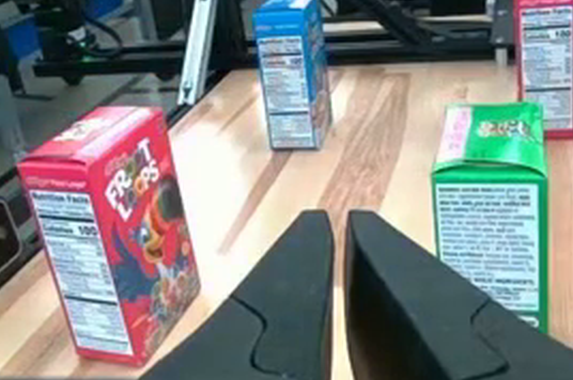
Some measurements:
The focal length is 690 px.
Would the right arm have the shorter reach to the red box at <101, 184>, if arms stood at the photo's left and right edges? No.
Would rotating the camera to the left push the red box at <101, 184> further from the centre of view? No.
